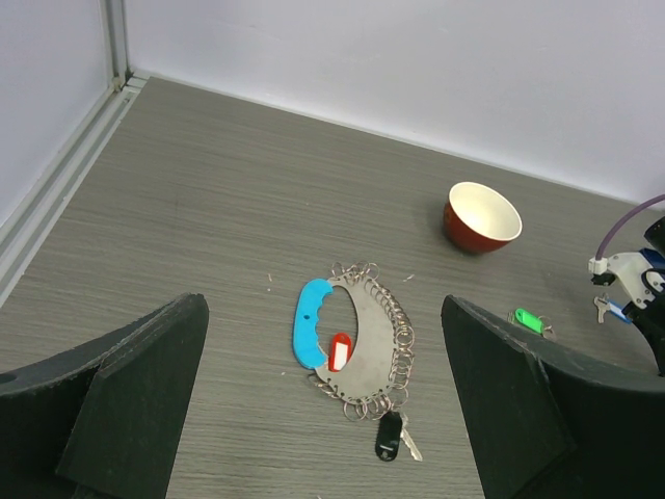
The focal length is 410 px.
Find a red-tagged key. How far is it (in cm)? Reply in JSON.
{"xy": [340, 345], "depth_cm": 44.2}
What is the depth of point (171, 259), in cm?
45.7
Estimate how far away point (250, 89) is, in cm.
72.5
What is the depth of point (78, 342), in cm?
37.2
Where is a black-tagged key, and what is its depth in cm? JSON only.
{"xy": [387, 447], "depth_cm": 38.9}
